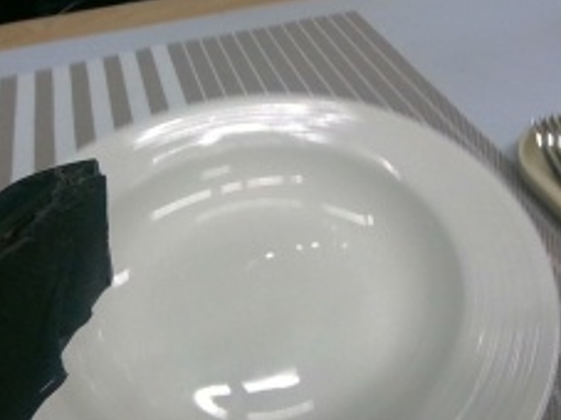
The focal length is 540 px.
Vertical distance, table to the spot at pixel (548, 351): 0.037 meters
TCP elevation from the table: 0.112 meters
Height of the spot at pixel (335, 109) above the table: 0.035 meters
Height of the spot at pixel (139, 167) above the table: 0.030 meters
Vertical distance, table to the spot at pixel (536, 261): 0.036 meters
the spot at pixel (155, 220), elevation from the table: 0.017 meters
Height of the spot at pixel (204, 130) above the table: 0.032 meters
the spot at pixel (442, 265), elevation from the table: 0.023 meters
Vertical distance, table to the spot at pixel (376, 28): 0.000 meters
